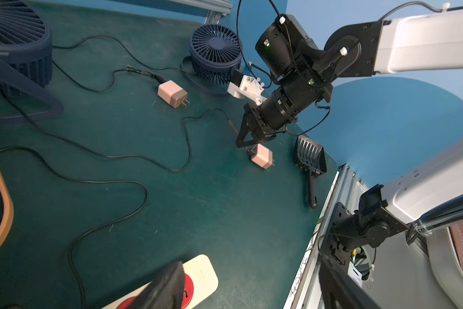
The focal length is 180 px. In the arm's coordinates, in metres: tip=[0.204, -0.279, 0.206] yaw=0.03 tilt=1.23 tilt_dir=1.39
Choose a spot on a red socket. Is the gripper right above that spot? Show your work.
Red socket: at (189, 289)
Spot straight below the gripper: (170, 295)
Offset right in the image ≈ 0.014 m
Offset up in the image ≈ 0.004 m
Image right, in the arm's axes = (cos(yaw), sin(yaw)) = (cos(0.03), sin(0.03)) = (1.000, 0.030)
Image up, in the arm's axes = (-sin(yaw), cos(yaw)) = (-0.030, 1.000)
Move = offset right × image right + offset up × image up = 0.014 × (1.000, 0.030) + 0.004 × (-0.030, 1.000) = (0.014, 0.004) m
Goal = tip + move = (0.204, -0.279) + (0.014, 0.004) = (0.218, -0.275) m
Length of the move = √(0.014² + 0.004²) = 0.015 m
Lined up (within 0.02 m)? 0.015 < 0.02, so yes
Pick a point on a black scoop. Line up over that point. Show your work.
Black scoop: at (309, 153)
Spot straight below the gripper: (170, 295)
Offset right in the image ≈ 0.275 m
Offset up in the image ≈ 0.304 m
Image right, in the arm's axes = (cos(yaw), sin(yaw)) = (cos(0.03), sin(0.03)) = (1.000, 0.030)
Image up, in the arm's axes = (-sin(yaw), cos(yaw)) = (-0.030, 1.000)
Move = offset right × image right + offset up × image up = 0.275 × (1.000, 0.030) + 0.304 × (-0.030, 1.000) = (0.266, 0.312) m
Goal = tip + move = (0.204, -0.279) + (0.266, 0.312) = (0.470, 0.033) m
Length of the move = √(0.266² + 0.312²) = 0.410 m
Lined up before the move (within 0.02 m)? 0.410 ≥ 0.02, so no
